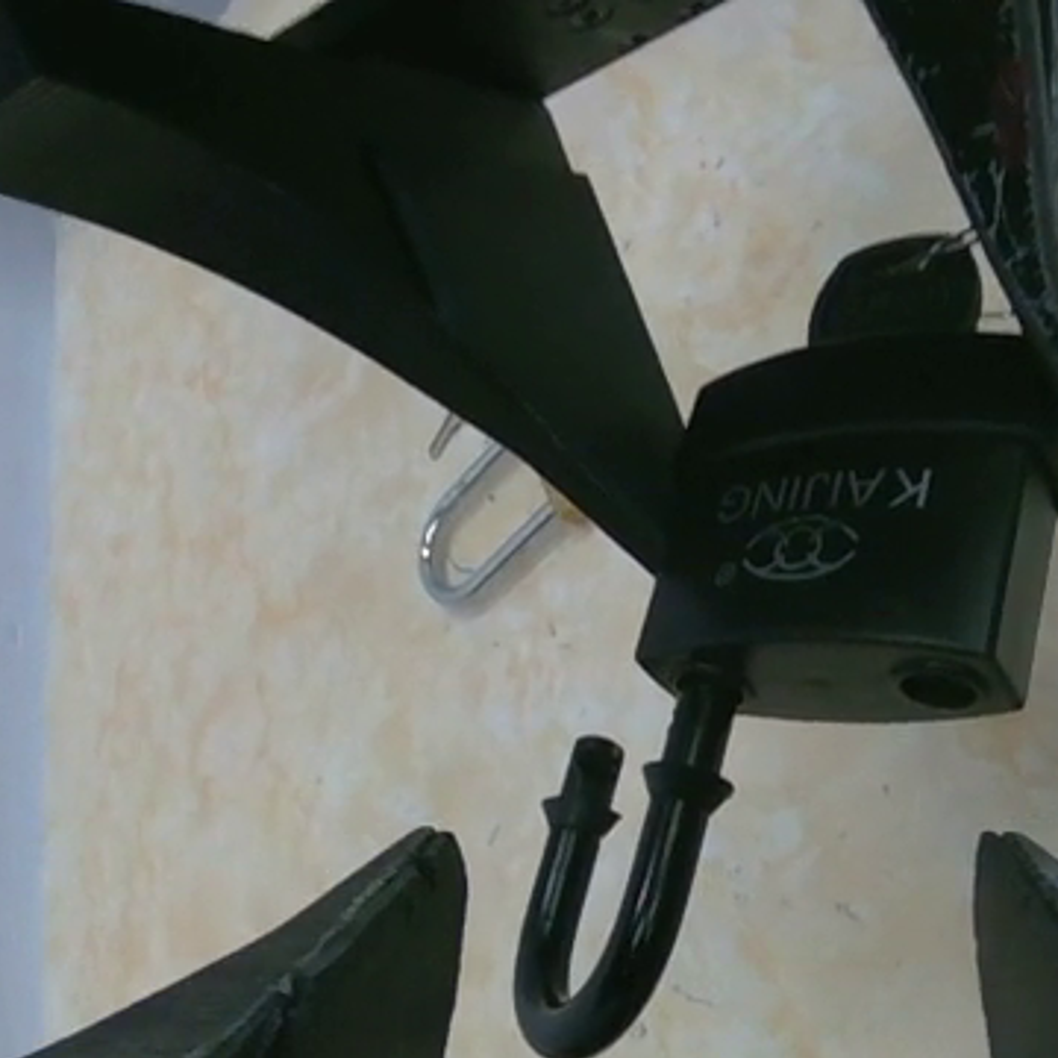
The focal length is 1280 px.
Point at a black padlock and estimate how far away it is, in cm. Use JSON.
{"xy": [874, 492], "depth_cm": 16.3}
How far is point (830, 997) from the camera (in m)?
0.331
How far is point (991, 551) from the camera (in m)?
0.155
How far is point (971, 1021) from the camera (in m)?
0.304
